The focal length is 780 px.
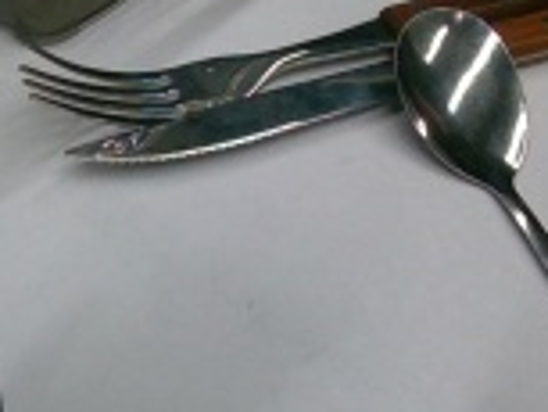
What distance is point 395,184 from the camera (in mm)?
197

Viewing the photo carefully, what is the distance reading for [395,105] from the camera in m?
0.217

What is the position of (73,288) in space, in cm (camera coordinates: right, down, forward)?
(-4.4, 1.8, 17.2)

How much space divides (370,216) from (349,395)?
5.0 centimetres

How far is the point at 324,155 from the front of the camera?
203 millimetres

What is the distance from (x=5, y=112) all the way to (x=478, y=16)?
13.8 centimetres

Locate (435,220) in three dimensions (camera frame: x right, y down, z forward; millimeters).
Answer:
(40, 4, 190)

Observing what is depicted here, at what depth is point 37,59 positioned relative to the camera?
0.735 ft

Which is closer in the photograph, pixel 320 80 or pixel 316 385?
pixel 316 385

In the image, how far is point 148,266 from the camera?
17.7 centimetres

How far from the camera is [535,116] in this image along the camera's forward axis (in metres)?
0.217

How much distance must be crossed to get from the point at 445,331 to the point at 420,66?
2.87 inches

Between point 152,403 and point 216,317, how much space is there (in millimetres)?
24

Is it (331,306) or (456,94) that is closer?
(331,306)

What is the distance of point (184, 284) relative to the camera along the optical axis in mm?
174

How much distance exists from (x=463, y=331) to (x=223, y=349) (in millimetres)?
53

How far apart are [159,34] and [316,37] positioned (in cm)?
4.7

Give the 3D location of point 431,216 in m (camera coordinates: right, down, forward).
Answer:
(0.039, 0.003, 0.191)

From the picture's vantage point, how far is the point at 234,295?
17.3 cm

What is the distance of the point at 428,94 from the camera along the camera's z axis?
202 mm
